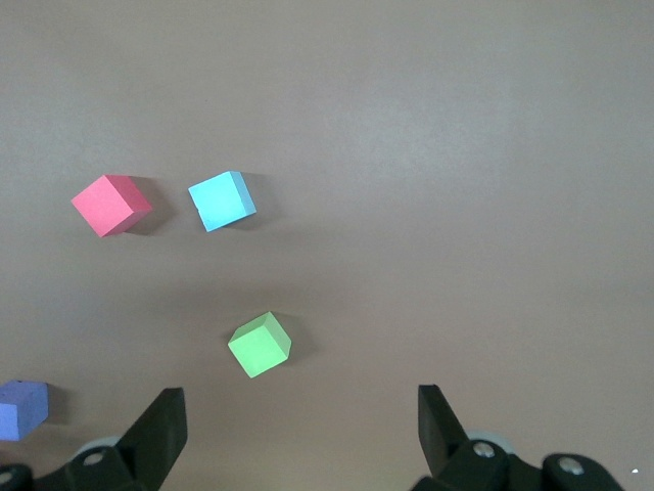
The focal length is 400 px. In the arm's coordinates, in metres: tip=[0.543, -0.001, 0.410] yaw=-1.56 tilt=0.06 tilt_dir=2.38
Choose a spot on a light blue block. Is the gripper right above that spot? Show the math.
Light blue block: pixel (223, 202)
Spot straight below the gripper: (331, 243)
Offset right in the picture ≈ -0.134 m
Offset up in the picture ≈ 0.063 m
Picture right, in the arm's axes = (cos(yaw), sin(yaw)) = (cos(-1.56), sin(-1.56)) = (0.011, -1.000)
Picture up, in the arm's axes = (-sin(yaw), cos(yaw)) = (1.000, 0.011)
Move = offset right × picture right + offset up × picture up = -0.134 × (0.011, -1.000) + 0.063 × (1.000, 0.011) = (0.062, 0.135) m
New position = tip + move = (0.543, -0.001) + (0.062, 0.135) = (0.605, 0.134) m
Distance to move = √(0.062² + 0.135²) = 0.149 m
Lined up (within 0.02 m)? 0.149 ≥ 0.02, so no
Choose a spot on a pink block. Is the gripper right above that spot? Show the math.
Pink block: pixel (112, 204)
Spot straight below the gripper: (331, 243)
Offset right in the picture ≈ -0.277 m
Offset up in the picture ≈ 0.063 m
Picture right, in the arm's axes = (cos(yaw), sin(yaw)) = (cos(-1.56), sin(-1.56)) = (0.011, -1.000)
Picture up, in the arm's axes = (-sin(yaw), cos(yaw)) = (1.000, 0.011)
Move = offset right × picture right + offset up × picture up = -0.277 × (0.011, -1.000) + 0.063 × (1.000, 0.011) = (0.060, 0.278) m
New position = tip + move = (0.543, -0.001) + (0.060, 0.278) = (0.603, 0.277) m
Distance to move = √(0.060² + 0.278²) = 0.284 m
Lined up (within 0.02 m)? 0.284 ≥ 0.02, so no
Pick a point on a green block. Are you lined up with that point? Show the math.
Green block: pixel (260, 343)
Spot straight below the gripper: (331, 243)
Offset right in the picture ≈ -0.096 m
Offset up in the picture ≈ -0.126 m
Picture right, in the arm's axes = (cos(yaw), sin(yaw)) = (cos(-1.56), sin(-1.56)) = (0.011, -1.000)
Picture up, in the arm's axes = (-sin(yaw), cos(yaw)) = (1.000, 0.011)
Move = offset right × picture right + offset up × picture up = -0.096 × (0.011, -1.000) + (-0.126) × (1.000, 0.011) = (-0.127, 0.095) m
New position = tip + move = (0.543, -0.001) + (-0.127, 0.095) = (0.416, 0.094) m
Distance to move = √((-0.127)² + 0.095²) = 0.159 m
Lined up (within 0.02 m)? 0.159 ≥ 0.02, so no
